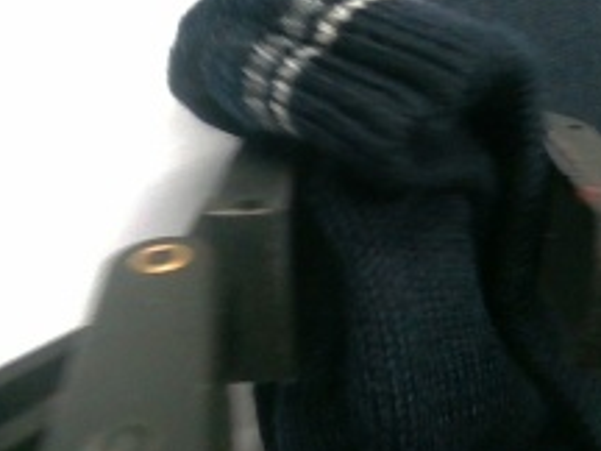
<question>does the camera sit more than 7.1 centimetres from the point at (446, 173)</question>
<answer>yep</answer>
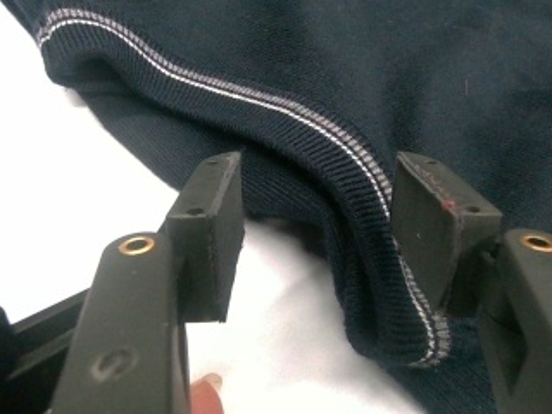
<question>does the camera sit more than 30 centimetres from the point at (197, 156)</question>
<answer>nope</answer>
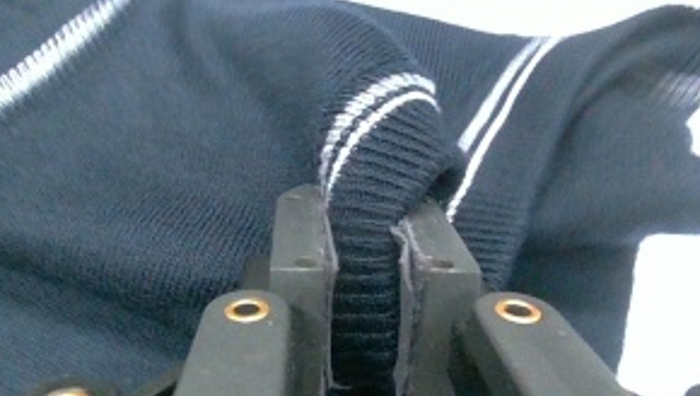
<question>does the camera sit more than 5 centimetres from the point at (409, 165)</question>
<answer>yep</answer>
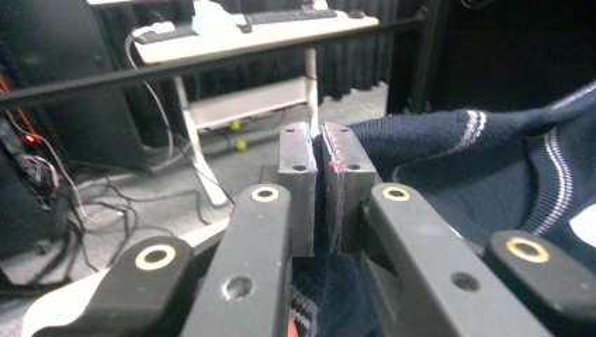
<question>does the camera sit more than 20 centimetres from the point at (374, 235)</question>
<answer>nope</answer>
